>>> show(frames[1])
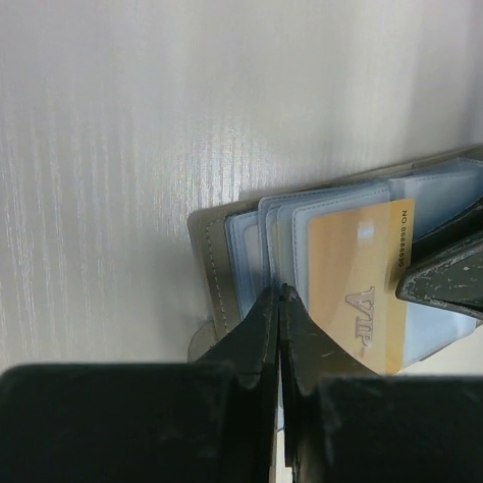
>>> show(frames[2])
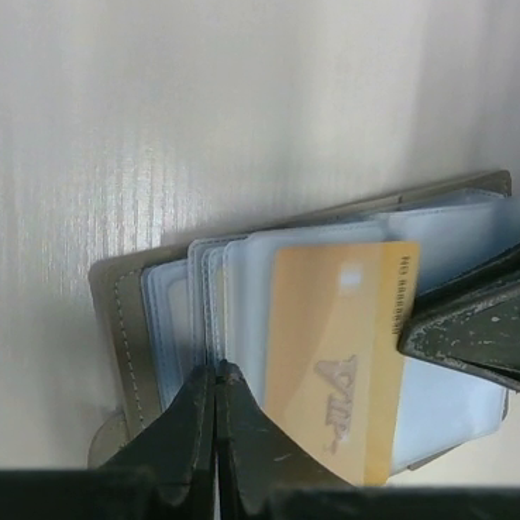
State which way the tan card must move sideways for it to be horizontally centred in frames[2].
Left
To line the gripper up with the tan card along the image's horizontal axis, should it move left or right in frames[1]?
Right
